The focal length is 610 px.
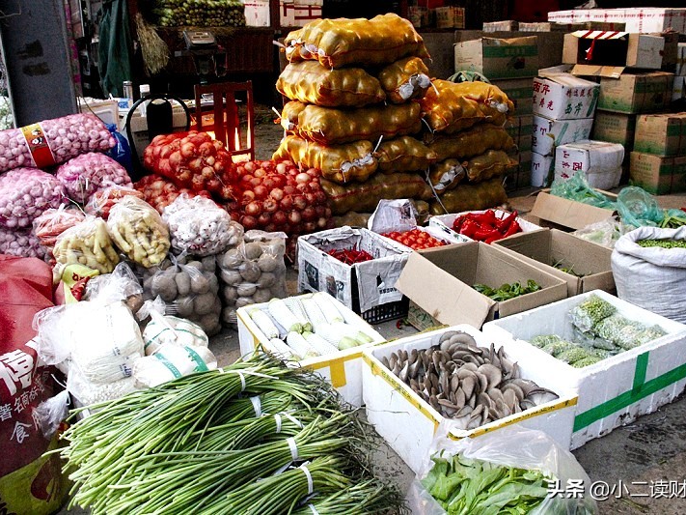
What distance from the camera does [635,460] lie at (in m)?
2.85

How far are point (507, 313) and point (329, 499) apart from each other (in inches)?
75.3

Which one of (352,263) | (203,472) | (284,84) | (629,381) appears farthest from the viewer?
(284,84)

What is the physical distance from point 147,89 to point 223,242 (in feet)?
9.82

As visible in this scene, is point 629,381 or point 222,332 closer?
point 629,381

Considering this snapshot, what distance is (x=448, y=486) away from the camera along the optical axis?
2.05 metres

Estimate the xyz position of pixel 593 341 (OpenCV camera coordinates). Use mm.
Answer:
(1340, 448, 3256)

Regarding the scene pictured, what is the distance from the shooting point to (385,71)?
517cm

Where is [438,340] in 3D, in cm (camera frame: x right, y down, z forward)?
(49, 43, 312)

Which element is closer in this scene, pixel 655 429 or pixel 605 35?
pixel 655 429

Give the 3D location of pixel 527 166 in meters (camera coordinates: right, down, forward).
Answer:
(2.20, -1.08, 7.26)

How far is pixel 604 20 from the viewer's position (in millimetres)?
9725

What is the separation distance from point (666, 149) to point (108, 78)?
8136 millimetres

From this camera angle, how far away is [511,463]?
2072mm

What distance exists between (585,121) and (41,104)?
19.2ft

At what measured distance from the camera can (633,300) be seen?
3425 mm

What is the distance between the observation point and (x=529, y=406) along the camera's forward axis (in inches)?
104

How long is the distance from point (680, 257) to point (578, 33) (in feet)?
17.6

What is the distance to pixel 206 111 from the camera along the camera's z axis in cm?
635

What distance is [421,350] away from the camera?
9.92 ft

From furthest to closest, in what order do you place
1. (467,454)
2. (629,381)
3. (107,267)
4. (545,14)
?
(545,14) > (107,267) > (629,381) > (467,454)

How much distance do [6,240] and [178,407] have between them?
2805 millimetres

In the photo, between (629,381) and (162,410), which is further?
(629,381)
